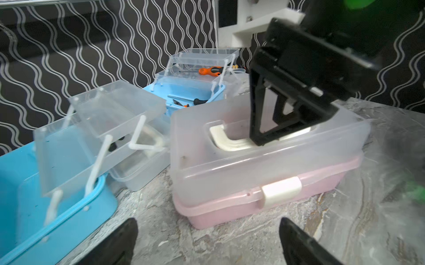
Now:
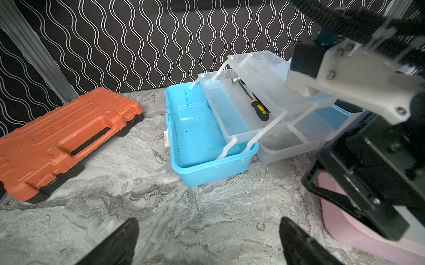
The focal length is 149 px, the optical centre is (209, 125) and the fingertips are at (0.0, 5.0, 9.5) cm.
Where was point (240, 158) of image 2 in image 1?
[80, 209]
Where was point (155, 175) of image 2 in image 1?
out of view
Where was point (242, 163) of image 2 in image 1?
[94, 210]
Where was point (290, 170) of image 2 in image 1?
[164, 183]
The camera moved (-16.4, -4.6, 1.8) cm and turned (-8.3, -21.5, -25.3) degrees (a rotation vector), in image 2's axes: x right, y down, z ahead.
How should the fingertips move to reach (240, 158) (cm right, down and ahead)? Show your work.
In image 1: (80, 209)
Lens distortion: small
Corrected for the turn = (80, 209) rotated by (8.3, 21.5, 25.3) degrees = (146, 132)
Shift in x = 146 - 240 = -94 px
Pixels from centre = 146 - 209 = -63 px
Depth = (focal length · move right - pixels from centre · move ahead) / shift = (149 · (-16.4) - (-63) · 1.8) / (-94) = (-2443.6 - (-113.4)) / (-94) = -2330.2 / (-94) = 24.8 cm
Right of the camera ≈ 5.2 cm
Down from the camera ≈ 5.2 cm
Offset = (right, down, depth) - fingertips = (5.2, 5.2, 24.8) - (0.0, 5.0, 9.5) = (5.2, 0.2, 15.3) cm
If I closed now, would that point be between the fingertips? no
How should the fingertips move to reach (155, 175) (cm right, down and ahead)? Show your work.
In image 1: out of view, so can't triangulate
Depth ≈ 31.0 cm
Right of the camera ≈ -11.2 cm
Down from the camera ≈ 9.7 cm
Offset = (right, down, depth) - fingertips = (-11.2, 9.7, 31.0) - (0.0, 5.0, 9.5) = (-11.2, 4.7, 21.5) cm
If I closed now, would that point be between the fingertips? no
